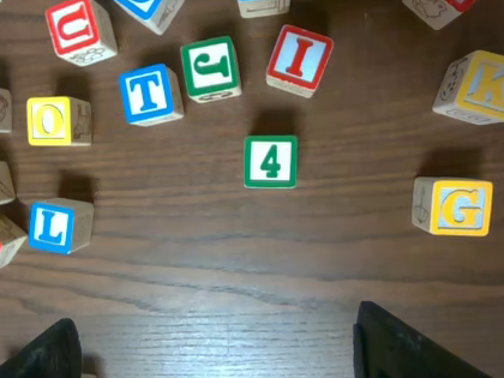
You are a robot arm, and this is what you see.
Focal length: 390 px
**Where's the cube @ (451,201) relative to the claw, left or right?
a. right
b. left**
a

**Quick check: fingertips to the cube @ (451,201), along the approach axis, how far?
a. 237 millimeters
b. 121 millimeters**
b

